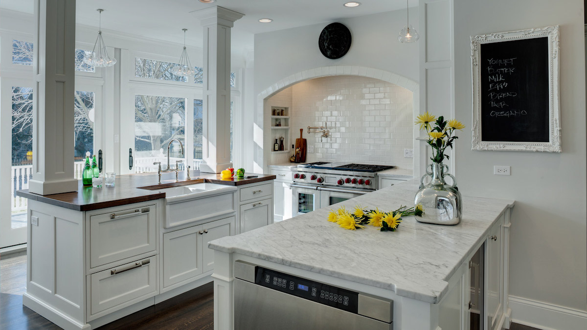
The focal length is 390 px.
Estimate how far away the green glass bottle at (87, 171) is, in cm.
350.0
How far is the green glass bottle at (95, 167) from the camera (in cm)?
352.1
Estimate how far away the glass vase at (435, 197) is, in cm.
212.9
